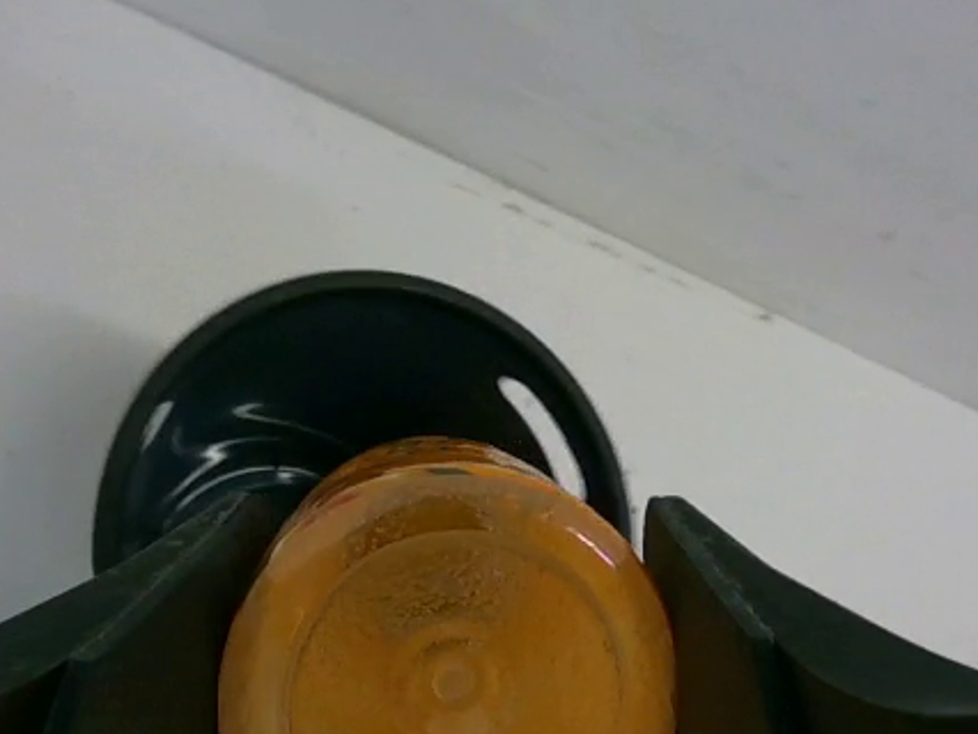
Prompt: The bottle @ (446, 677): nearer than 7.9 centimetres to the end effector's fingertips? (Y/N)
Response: Y.

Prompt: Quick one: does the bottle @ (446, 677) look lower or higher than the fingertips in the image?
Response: Lower.

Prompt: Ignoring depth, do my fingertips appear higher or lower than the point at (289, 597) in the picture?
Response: Higher.

